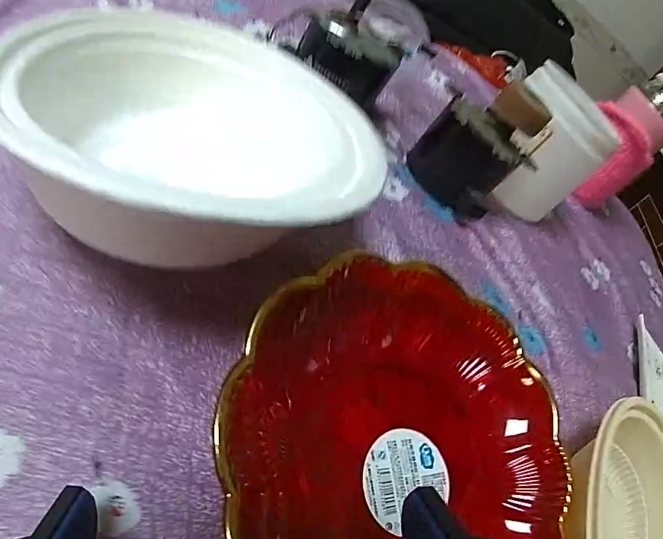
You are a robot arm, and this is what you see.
(1) which is nearer, the crinkled purple cloth at (102, 342) or point (560, 475)
Reply in plain English.
Solution: Looking at the crinkled purple cloth at (102, 342) and point (560, 475), the camera sits closer to the crinkled purple cloth at (102, 342).
(2) From the camera's viewpoint, is point (603, 376) closer in than point (257, 66)? Return a boolean.
Solution: false
(3) Which is further off, point (634, 279) or point (72, 290)? Reply in plain English.
Solution: Between point (634, 279) and point (72, 290), the one lying at greater depth is point (634, 279).
(4) i need the depth for point (371, 157)
Give it in centimetres. Reply in plain English.
Solution: The camera is separated from point (371, 157) by 16.6cm.
